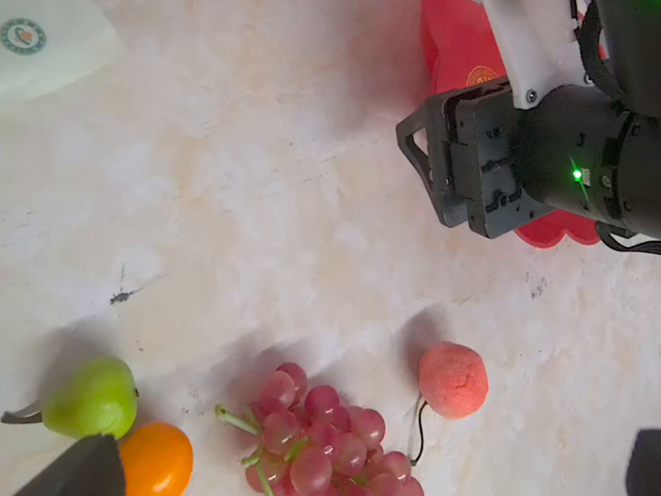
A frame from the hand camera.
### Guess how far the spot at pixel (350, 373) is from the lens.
about 33 centimeters

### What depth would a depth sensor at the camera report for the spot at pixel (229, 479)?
about 29 centimeters

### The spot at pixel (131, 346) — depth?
about 27 centimeters

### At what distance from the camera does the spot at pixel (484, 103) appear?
about 24 centimeters

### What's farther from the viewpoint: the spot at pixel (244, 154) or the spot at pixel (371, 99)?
the spot at pixel (371, 99)

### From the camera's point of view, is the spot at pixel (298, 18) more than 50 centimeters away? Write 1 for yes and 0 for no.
0

